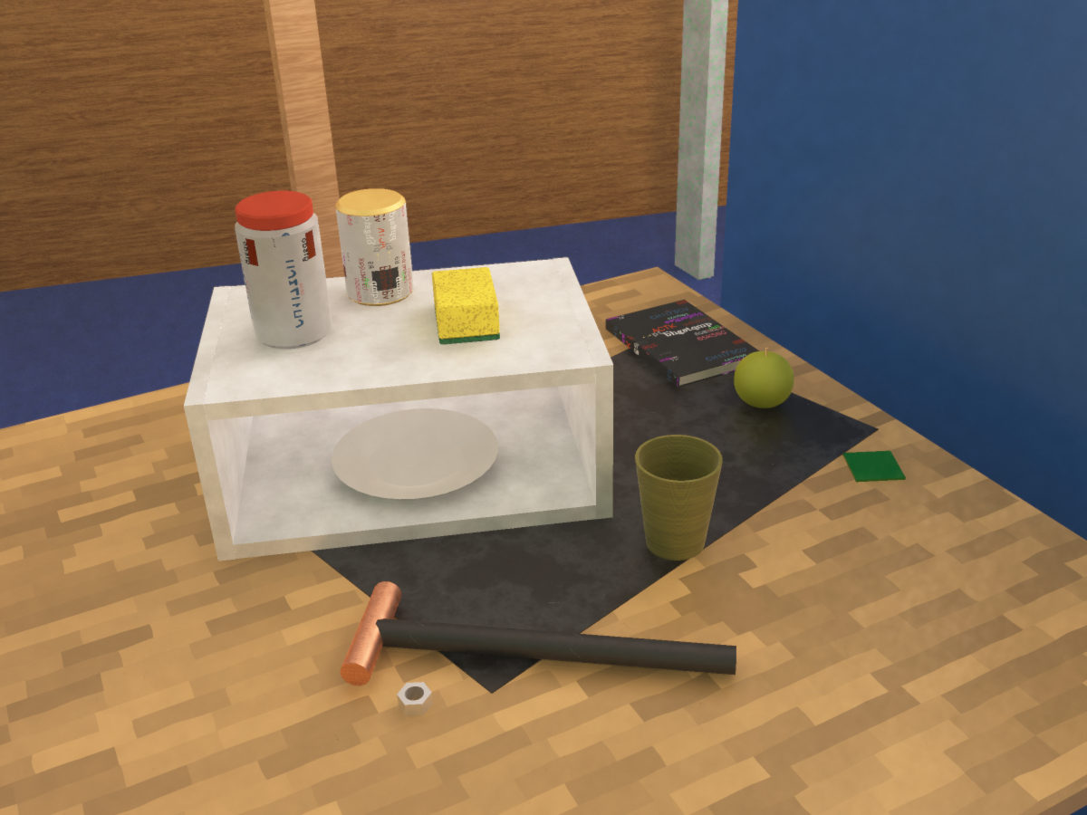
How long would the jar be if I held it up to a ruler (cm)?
15.6 centimetres end to end.
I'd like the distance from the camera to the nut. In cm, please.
It's 94.3 centimetres away.
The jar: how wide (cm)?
Around 7.7 centimetres across.
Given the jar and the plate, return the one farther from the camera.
The plate is the farther one.
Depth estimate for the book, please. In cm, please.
Close to 148.9 centimetres.
